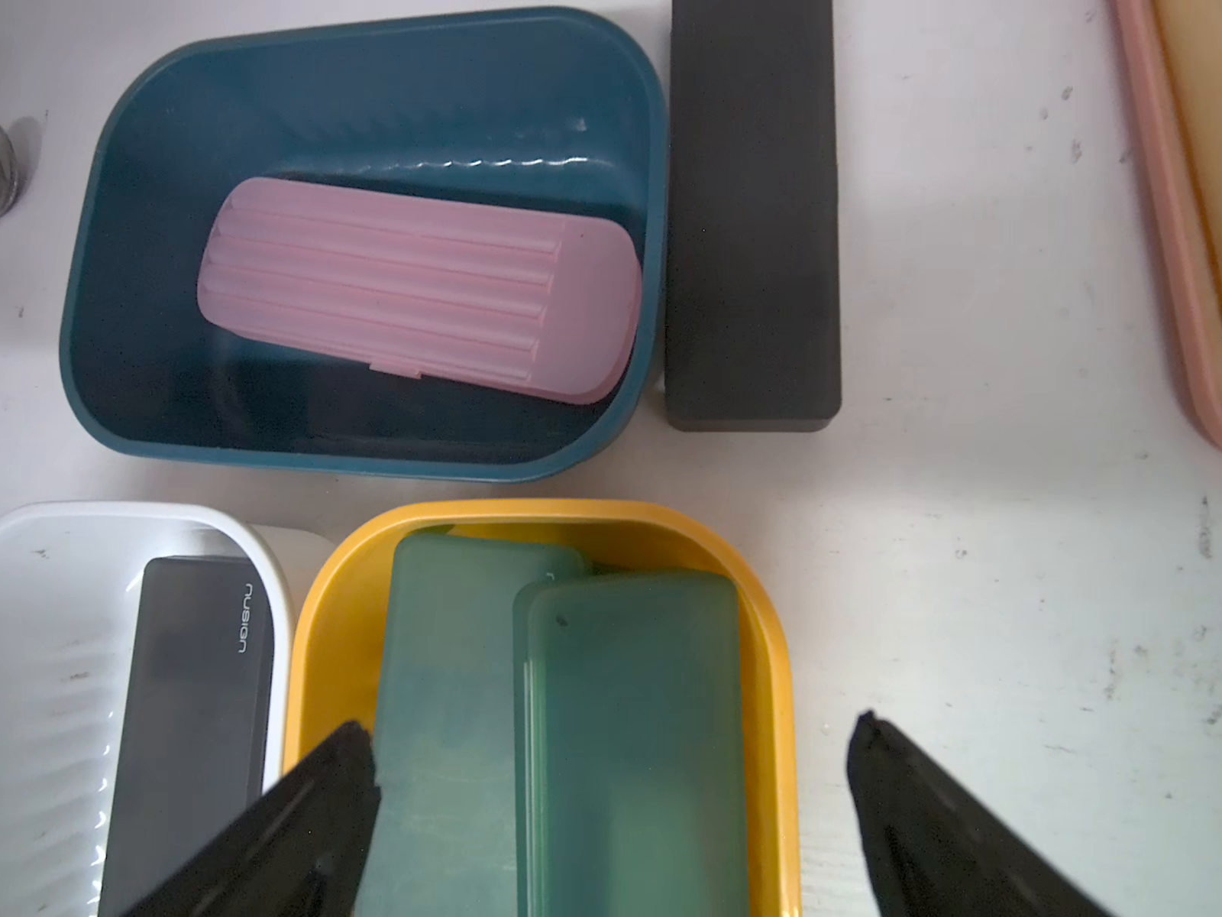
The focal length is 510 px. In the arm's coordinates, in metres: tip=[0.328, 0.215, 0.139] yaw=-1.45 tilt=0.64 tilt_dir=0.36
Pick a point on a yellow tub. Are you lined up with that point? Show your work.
Yellow tub: at (635, 536)
Where the gripper would land if lowered vertically: (642, 677)
Error right in the image ≈ -0.005 m
Error up in the image ≈ 0.037 m
Image right, in the arm's axes = (cos(yaw), sin(yaw)) = (cos(-1.45), sin(-1.45)) = (0.121, -0.993)
Image up, in the arm's axes = (-sin(yaw), cos(yaw)) = (0.993, 0.121)
Move = error right * image right + error up * image up = -0.005 * (0.121, -0.993) + 0.037 * (0.993, 0.121) = (0.036, 0.009) m
New position = tip + move = (0.328, 0.215) + (0.036, 0.009) = (0.364, 0.224) m
Length of the move = sqrt(0.036^2 + 0.009^2) = 0.037 m
Lined up (within 0.02 m)? 0.037 >= 0.02, so no
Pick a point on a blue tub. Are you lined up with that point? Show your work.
Blue tub: at (509, 106)
Where the gripper would land if lowered vertically: (642, 677)
Error right in the image ≈ -0.065 m
Error up in the image ≈ 0.215 m
Image right, in the arm's axes = (cos(yaw), sin(yaw)) = (cos(-1.45), sin(-1.45)) = (0.121, -0.993)
Image up, in the arm's axes = (-sin(yaw), cos(yaw)) = (0.993, 0.121)
Move = error right * image right + error up * image up = -0.065 * (0.121, -0.993) + 0.215 * (0.993, 0.121) = (0.206, 0.091) m
New position = tip + move = (0.328, 0.215) + (0.206, 0.091) = (0.534, 0.306) m
Length of the move = sqrt(0.206^2 + 0.091^2) = 0.225 m
Lined up (within 0.02 m)? 0.225 >= 0.02, so no
